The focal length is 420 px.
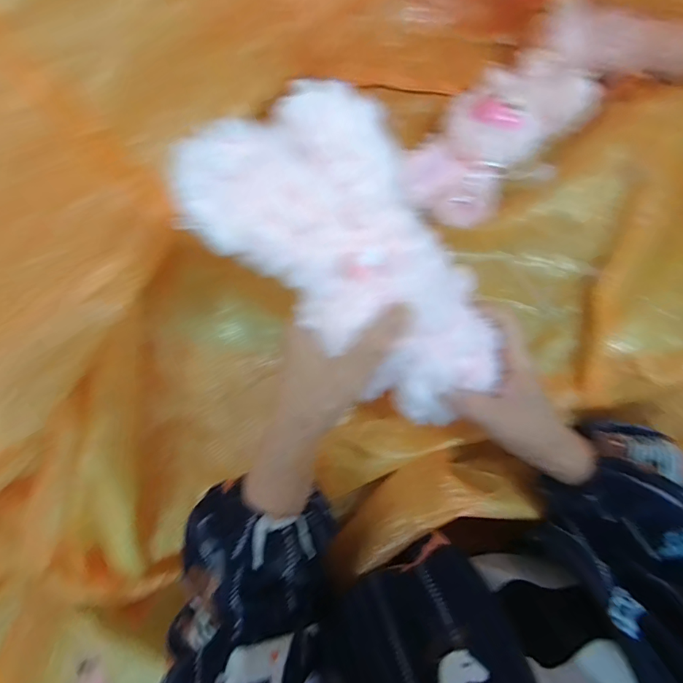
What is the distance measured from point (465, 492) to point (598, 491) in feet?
0.298

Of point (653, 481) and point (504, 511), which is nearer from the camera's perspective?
point (653, 481)

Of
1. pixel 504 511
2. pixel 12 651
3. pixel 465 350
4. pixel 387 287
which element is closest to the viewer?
pixel 387 287

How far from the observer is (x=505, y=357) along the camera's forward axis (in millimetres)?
290

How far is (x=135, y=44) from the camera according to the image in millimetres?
242

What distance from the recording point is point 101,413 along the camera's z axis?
0.344 meters

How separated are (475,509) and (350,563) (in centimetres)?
10.6

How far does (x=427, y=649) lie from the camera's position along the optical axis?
0.744 feet

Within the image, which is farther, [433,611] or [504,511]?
[504,511]

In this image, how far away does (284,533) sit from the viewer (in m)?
0.276

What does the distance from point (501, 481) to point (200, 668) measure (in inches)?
9.86

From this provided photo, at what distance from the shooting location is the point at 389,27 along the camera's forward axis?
0.510 meters

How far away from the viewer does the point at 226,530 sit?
27.8 cm

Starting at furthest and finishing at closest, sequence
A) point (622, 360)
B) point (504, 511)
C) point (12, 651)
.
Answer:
1. point (12, 651)
2. point (622, 360)
3. point (504, 511)

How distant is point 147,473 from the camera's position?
0.359 m

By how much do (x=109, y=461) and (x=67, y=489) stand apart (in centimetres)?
3.3

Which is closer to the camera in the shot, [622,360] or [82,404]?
[82,404]

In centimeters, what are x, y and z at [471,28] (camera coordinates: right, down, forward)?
(16.2, -39.0, 52.3)

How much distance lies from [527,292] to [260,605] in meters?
0.352

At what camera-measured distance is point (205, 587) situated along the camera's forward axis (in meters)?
0.288

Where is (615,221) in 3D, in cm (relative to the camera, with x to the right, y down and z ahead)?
(26.4, -11.6, 40.3)

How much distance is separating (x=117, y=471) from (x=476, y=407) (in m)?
0.287

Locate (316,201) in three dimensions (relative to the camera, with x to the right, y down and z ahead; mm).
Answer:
(-13, -71, 212)
